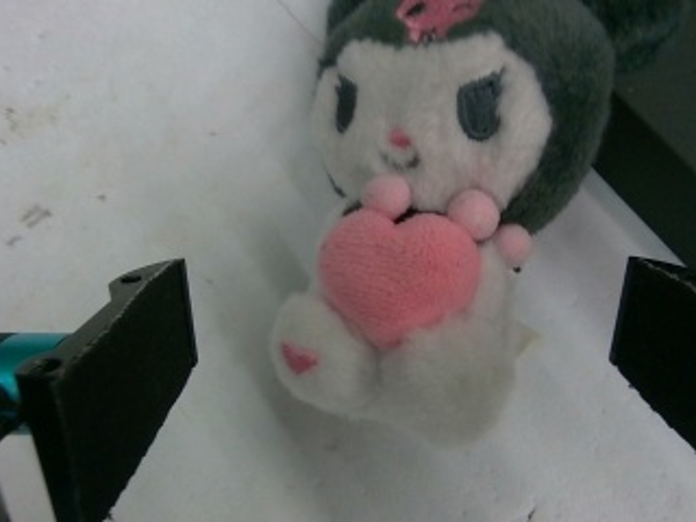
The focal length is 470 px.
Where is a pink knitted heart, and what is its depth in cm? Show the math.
Location: (399, 268)
Endpoints: (331, 302), (463, 230)
Apparent size = sqrt((463 - 331)^2 + (302 - 230)^2) = 150 px
Actual size: about 2.7 cm
Distance from the camera = focal length * actual size / apparent size = 470 * 2.7 / 150 = 8.5 cm
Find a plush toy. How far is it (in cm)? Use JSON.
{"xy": [462, 92], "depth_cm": 8.5}
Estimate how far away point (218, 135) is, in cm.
14.3
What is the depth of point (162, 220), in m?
0.140
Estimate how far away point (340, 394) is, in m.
0.087
